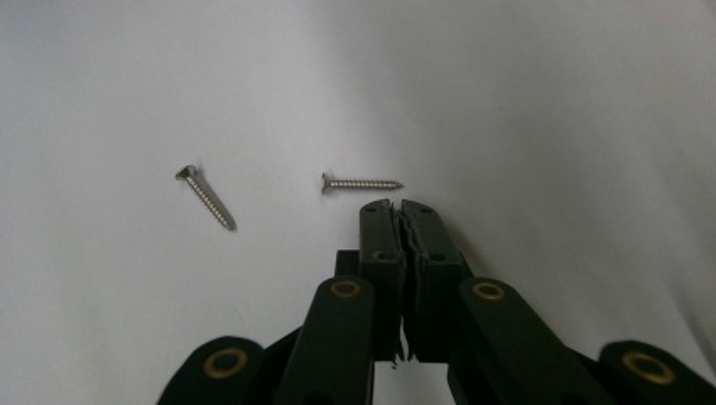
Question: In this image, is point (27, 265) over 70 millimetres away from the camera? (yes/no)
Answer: Yes.

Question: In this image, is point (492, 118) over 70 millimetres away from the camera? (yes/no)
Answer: Yes.

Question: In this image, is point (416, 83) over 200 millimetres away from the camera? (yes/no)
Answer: No.

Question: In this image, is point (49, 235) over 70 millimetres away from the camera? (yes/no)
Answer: Yes.

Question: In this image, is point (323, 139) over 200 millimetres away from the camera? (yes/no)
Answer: No.

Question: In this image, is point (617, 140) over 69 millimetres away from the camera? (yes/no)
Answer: Yes.

